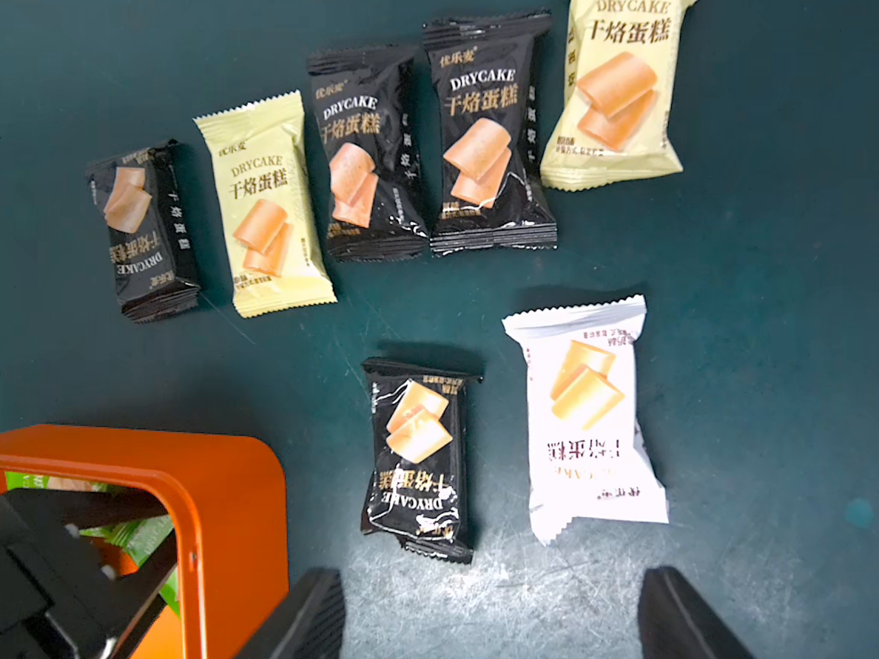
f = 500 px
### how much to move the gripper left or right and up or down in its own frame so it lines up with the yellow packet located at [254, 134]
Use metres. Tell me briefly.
Shift 0.103 m left and 0.058 m up.

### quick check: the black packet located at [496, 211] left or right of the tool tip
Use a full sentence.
With respect to the fingers, the black packet located at [496, 211] is located on the right.

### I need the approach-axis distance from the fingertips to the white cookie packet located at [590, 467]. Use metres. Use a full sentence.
Along the tool axis, the white cookie packet located at [590, 467] sits beyond the tool tip by 0.092 m.

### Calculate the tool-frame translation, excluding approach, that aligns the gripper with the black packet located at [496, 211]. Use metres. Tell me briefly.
Move 0.010 m right and 0.036 m up.

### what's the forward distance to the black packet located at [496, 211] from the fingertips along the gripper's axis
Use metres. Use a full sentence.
Depth-wise, along the approach, the black packet located at [496, 211] lies in front of the fingers by 0.139 m.

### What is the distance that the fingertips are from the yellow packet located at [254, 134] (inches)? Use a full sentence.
The distance from the fingertips to the yellow packet located at [254, 134] is 8.7 in.

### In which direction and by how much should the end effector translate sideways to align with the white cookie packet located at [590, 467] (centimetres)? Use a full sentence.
Lining my fingers up with the white cookie packet located at [590, 467] takes a sideways move of 4.8 cm right.

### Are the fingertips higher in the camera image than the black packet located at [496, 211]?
No.

